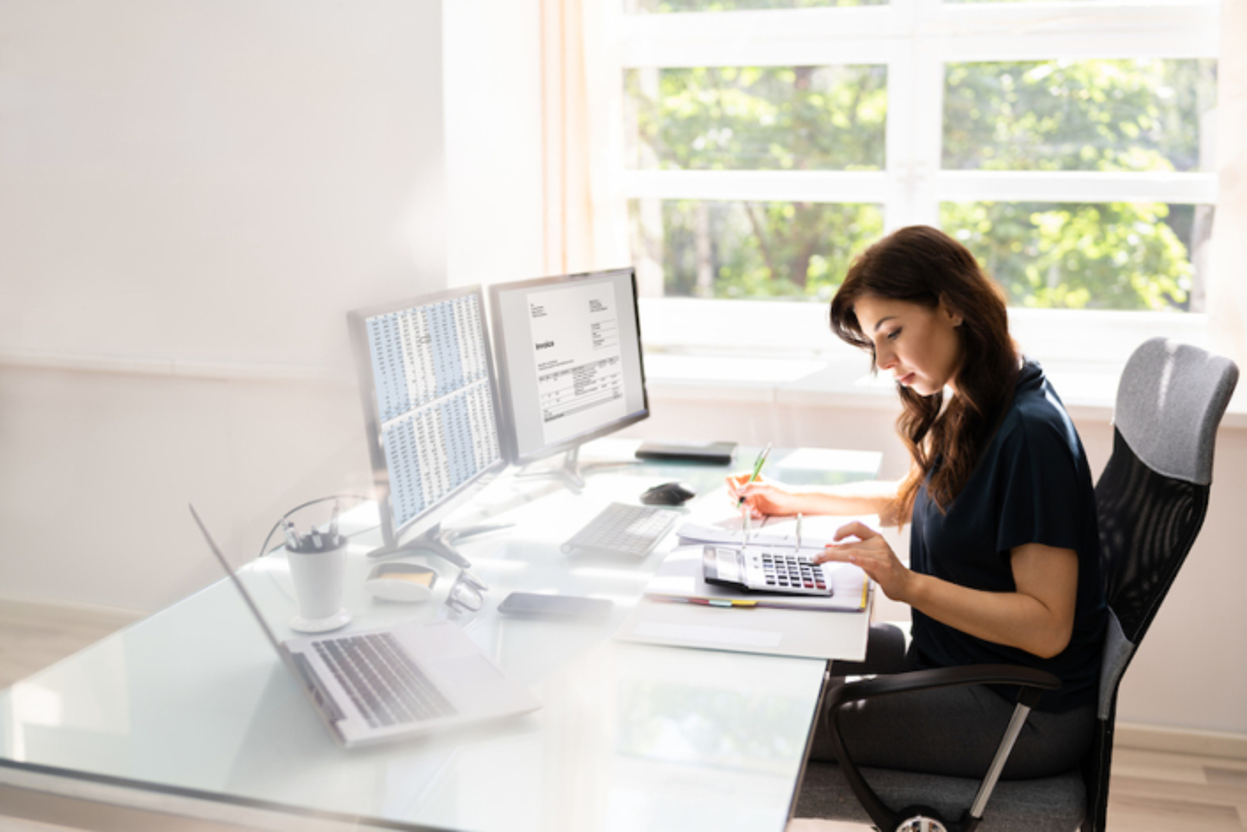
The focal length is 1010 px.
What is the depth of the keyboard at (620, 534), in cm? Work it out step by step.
Edges: (561, 548), (679, 514)
Actual size parallel to the image plane ≈ 19.1 cm
Apparent size = √((679 - 561)² + (548 - 514)²) = 123 px
Depth = focal length · actual size / apparent size = 1010 · 19.1 / 123 = 156.8 cm
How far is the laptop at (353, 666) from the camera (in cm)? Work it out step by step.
Edges: (217, 559), (538, 704)
Actual size parallel to the image plane ≈ 31.1 cm
Apparent size = √((538 - 217)² + (704 - 559)²) = 352 px
Depth = focal length · actual size / apparent size = 1010 · 31.1 / 352 = 89.2 cm
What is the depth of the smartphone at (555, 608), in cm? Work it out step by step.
Edges: (499, 604), (612, 609)
Actual size parallel to the image plane ≈ 13.9 cm
Apparent size = √((612 - 499)² + (609 - 604)²) = 113 px
Depth = focal length · actual size / apparent size = 1010 · 13.9 / 113 = 124.2 cm
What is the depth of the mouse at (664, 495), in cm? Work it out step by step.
Edges: (640, 495), (695, 495)
Actual size parallel to the image plane ≈ 9.7 cm
Apparent size = 695 - 640 = 55 px
Depth = focal length · actual size / apparent size = 1010 · 9.7 / 55 = 178.1 cm
